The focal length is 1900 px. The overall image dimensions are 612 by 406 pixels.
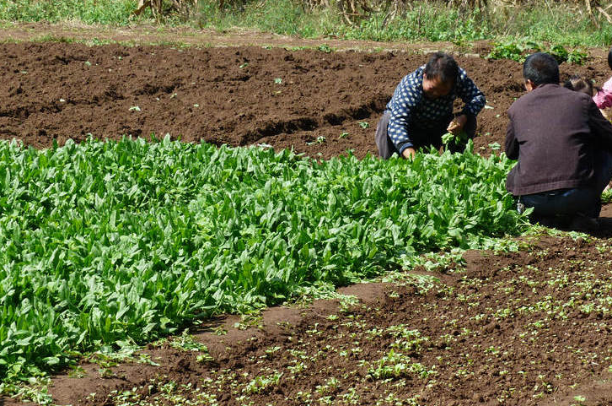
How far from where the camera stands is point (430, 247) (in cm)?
1217

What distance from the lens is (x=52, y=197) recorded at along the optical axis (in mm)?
13538

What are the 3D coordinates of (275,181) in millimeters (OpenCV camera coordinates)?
(-222, -158, 13730)

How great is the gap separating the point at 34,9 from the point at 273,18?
5238 millimetres

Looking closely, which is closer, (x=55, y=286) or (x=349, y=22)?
(x=55, y=286)

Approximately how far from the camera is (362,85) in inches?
870

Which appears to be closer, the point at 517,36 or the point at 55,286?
the point at 55,286

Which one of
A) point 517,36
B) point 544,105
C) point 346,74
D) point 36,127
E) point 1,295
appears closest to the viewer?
point 1,295

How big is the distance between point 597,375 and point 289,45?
20293 millimetres

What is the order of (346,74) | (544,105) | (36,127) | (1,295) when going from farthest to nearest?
(346,74)
(36,127)
(544,105)
(1,295)

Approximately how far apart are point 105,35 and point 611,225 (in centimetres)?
1895

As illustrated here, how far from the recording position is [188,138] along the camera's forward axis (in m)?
18.4

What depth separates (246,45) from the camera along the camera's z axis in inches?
1123

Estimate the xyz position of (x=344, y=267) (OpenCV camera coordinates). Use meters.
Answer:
(0.23, 0.38, 11.21)

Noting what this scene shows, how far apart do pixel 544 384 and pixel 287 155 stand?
7.02 metres

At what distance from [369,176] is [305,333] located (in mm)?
3852

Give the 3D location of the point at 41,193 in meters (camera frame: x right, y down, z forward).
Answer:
(-1.90, -0.07, 13.66)

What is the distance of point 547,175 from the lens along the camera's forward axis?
12451 millimetres

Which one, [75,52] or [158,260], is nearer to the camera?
[158,260]

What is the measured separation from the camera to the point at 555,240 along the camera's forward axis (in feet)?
41.2

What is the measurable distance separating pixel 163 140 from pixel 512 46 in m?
9.67

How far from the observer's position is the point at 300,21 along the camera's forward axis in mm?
31571

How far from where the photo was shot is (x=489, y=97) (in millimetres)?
20916
